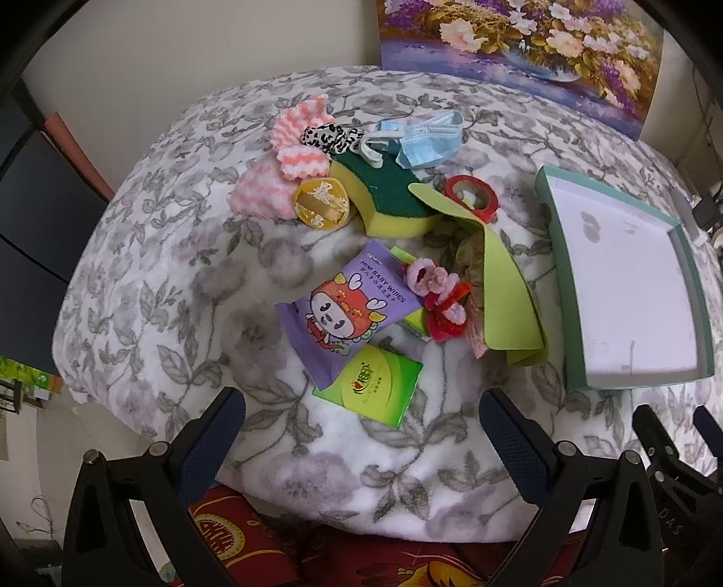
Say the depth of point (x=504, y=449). 3.2 inches
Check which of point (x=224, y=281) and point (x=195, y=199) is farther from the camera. Point (x=195, y=199)
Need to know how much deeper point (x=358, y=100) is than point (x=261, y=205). 3.6 inches
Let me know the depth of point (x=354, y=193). 8.8 inches
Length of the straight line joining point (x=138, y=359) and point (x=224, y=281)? 5.5 inches
